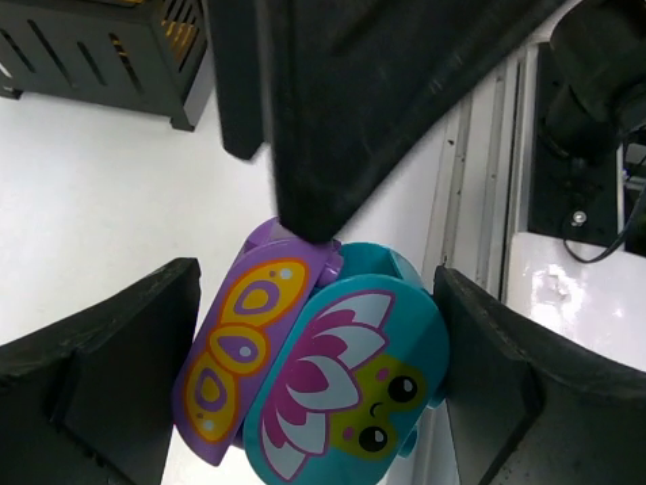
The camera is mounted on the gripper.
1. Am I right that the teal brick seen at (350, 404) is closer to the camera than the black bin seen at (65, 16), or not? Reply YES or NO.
YES
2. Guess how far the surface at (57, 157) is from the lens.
around 45.8 centimetres
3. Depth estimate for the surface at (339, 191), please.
around 9.8 centimetres
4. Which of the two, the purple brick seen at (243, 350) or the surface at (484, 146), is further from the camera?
the surface at (484, 146)
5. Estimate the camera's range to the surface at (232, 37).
around 16.8 centimetres
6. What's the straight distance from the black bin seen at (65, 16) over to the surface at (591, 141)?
around 39.9 centimetres
